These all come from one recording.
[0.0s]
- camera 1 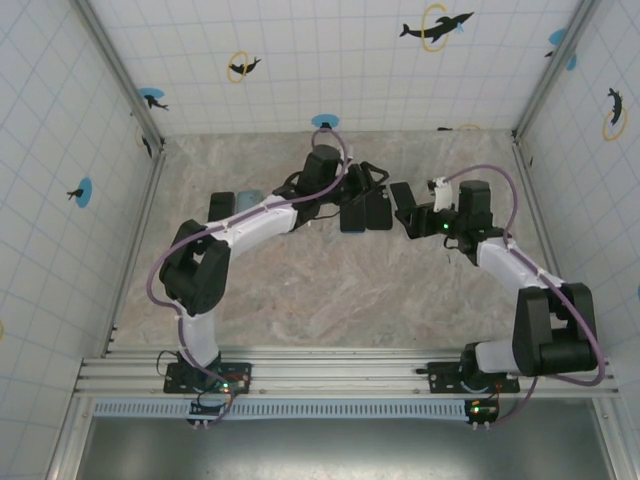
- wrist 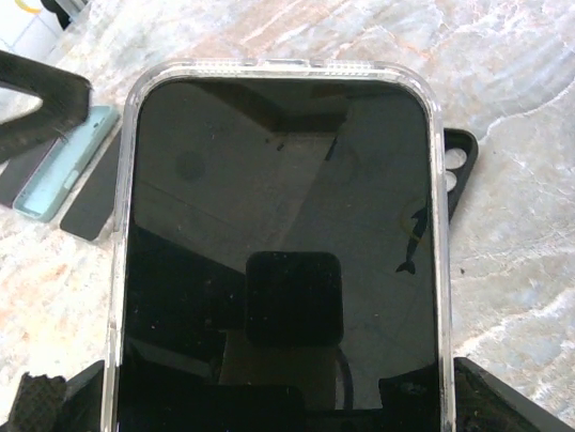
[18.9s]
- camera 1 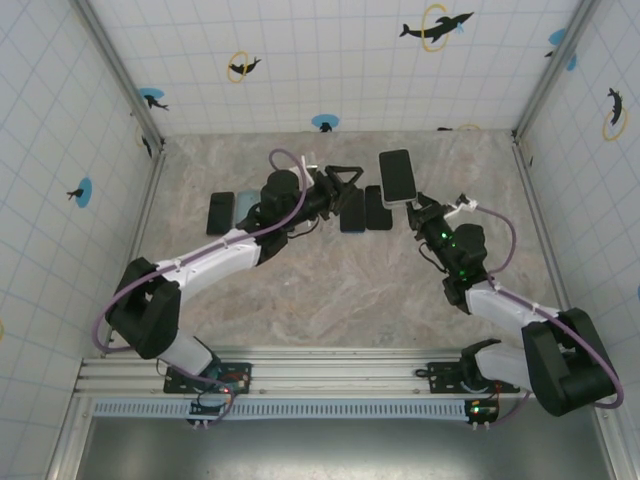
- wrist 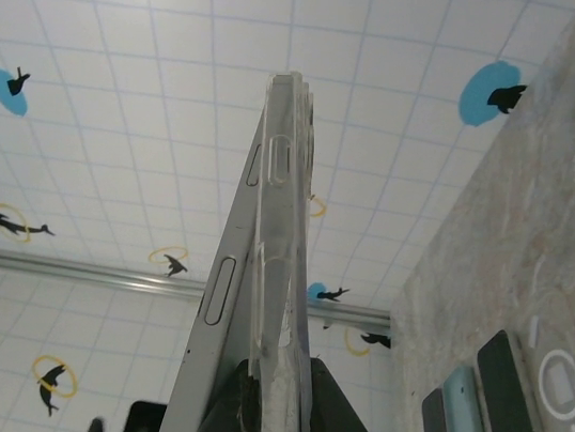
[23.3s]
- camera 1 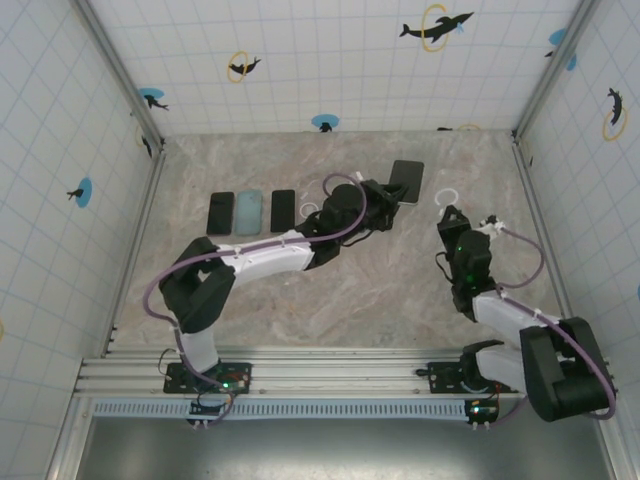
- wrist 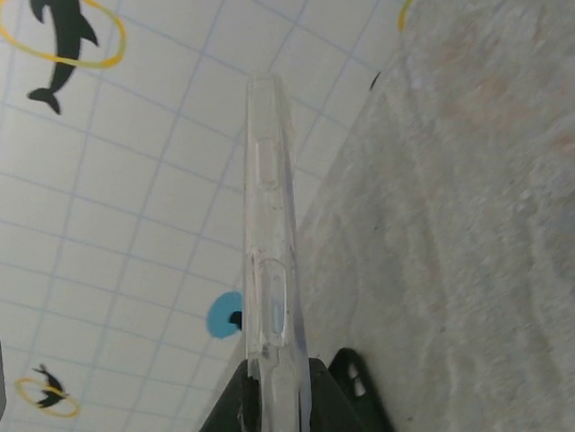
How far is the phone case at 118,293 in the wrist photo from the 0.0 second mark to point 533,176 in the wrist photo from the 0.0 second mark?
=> About 9.2 inches
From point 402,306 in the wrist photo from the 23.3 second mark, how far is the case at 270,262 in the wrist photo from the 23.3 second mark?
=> About 9.3 inches
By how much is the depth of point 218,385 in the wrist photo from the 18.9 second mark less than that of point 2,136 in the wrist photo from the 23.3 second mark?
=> 14.6 inches
